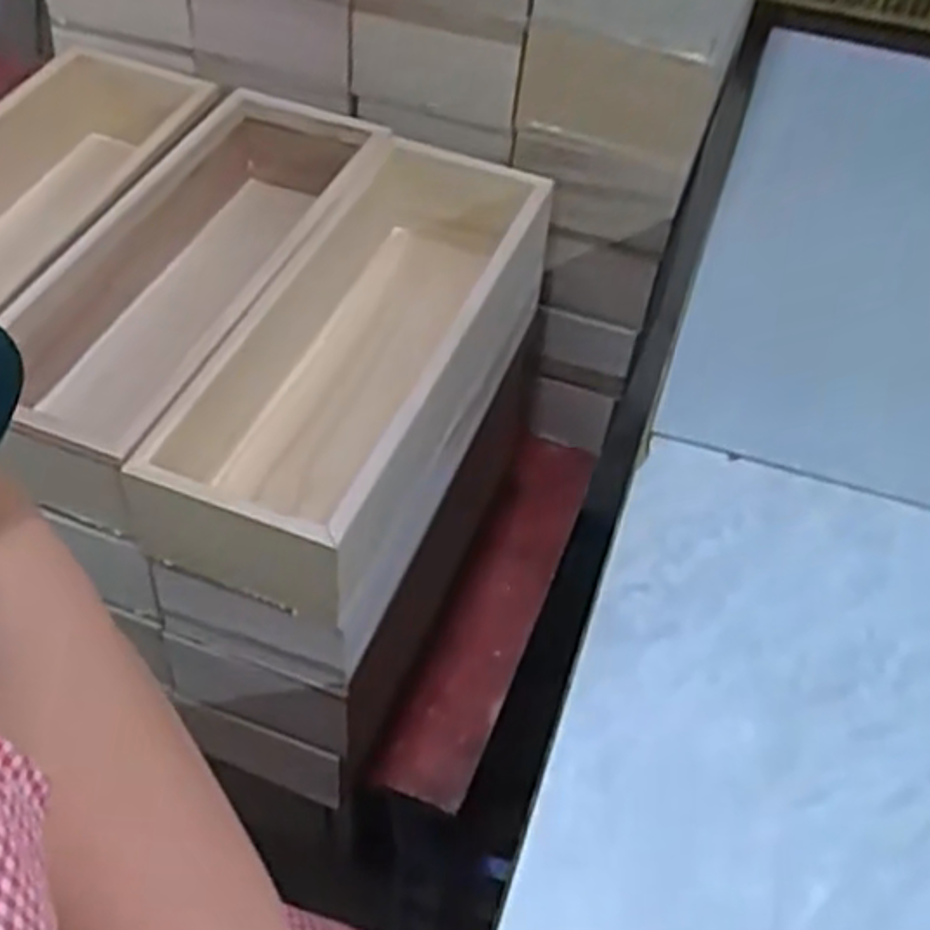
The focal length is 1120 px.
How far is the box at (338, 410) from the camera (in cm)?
56.0
